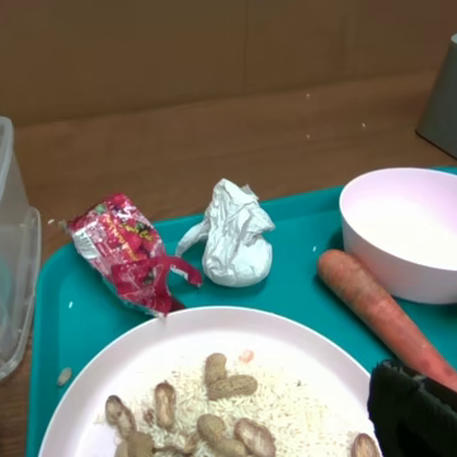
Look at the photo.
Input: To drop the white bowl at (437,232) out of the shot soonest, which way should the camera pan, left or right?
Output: left
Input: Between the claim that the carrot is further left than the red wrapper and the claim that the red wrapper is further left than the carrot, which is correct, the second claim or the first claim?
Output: the second claim
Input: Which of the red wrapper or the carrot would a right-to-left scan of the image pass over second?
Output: the red wrapper
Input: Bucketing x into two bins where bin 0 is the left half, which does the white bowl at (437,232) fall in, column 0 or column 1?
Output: column 1
